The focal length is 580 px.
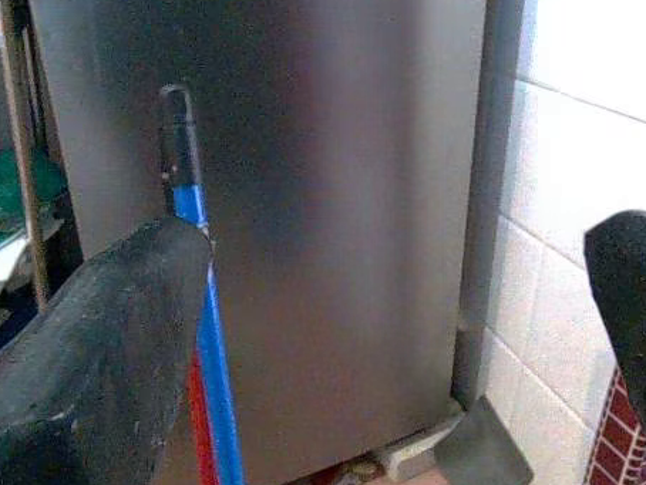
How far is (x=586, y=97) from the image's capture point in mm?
771

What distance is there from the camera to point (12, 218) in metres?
0.990

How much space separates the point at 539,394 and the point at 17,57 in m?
0.963

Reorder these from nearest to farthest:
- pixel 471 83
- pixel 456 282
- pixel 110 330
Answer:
pixel 110 330, pixel 471 83, pixel 456 282

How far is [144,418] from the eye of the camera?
0.075 metres

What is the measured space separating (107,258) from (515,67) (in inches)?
36.28

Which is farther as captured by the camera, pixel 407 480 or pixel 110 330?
pixel 407 480

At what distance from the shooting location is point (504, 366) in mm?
1050

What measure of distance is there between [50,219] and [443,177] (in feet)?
2.198

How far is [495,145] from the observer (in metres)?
0.965

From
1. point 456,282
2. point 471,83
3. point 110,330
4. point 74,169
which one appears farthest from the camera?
point 456,282

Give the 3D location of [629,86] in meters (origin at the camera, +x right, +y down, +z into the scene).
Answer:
(0.395, -0.201, 0.706)

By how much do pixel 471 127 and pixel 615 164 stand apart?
0.690 feet

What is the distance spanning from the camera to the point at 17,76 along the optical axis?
825mm

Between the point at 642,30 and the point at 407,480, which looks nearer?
the point at 642,30

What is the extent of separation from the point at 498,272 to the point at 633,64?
1.437 ft

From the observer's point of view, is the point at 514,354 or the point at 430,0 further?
the point at 514,354

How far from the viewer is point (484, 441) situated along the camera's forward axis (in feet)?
3.607

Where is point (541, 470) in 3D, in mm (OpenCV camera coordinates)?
(377, 392, 999)

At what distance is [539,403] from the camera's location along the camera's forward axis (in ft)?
3.191

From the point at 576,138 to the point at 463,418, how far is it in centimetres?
60.1

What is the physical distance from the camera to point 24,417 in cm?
5.8

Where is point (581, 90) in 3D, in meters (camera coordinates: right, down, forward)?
(0.365, -0.215, 0.779)
